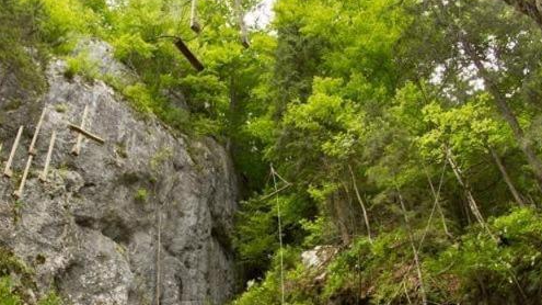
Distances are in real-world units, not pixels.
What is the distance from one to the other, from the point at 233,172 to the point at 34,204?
9500 mm

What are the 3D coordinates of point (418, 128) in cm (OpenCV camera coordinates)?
(335, -51, 1916)

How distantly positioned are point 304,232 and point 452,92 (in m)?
6.64

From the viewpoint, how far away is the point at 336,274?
1893 cm

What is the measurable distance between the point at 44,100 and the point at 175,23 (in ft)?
19.0

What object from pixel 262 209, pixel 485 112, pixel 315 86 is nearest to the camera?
pixel 485 112

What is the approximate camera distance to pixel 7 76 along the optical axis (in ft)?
76.4

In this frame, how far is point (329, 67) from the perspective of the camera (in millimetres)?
24127

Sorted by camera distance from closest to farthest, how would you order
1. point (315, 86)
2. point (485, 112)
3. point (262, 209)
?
point (485, 112), point (315, 86), point (262, 209)

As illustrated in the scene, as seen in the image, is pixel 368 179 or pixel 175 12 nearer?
pixel 368 179

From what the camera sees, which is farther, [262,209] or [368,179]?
[262,209]

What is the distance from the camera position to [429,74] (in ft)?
65.9

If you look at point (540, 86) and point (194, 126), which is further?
point (194, 126)

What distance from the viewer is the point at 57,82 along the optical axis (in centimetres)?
2414

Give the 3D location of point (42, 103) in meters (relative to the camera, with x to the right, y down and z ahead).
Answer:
(-6.71, -1.44, 23.28)

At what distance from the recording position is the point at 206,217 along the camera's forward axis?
2575 centimetres

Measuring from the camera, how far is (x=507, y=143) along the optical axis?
19.2 meters

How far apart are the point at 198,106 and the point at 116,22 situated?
4.22 m

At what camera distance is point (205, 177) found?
2657 centimetres

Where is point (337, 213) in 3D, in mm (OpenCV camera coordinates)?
(1701, 1593, 21197)

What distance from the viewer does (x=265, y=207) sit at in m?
25.9

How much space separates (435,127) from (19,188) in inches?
416

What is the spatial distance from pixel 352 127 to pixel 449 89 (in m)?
2.40
